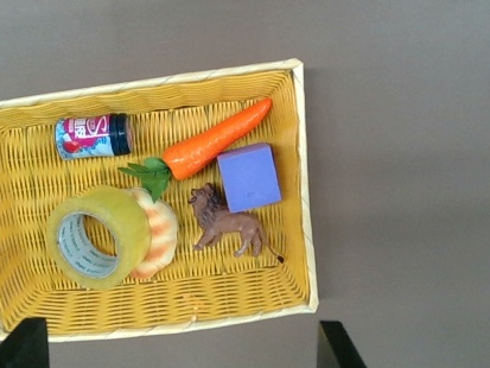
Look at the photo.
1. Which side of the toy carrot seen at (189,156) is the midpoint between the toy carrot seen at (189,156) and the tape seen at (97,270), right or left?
Left.
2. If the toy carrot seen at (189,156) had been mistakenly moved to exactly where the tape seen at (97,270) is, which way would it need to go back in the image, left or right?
Right.
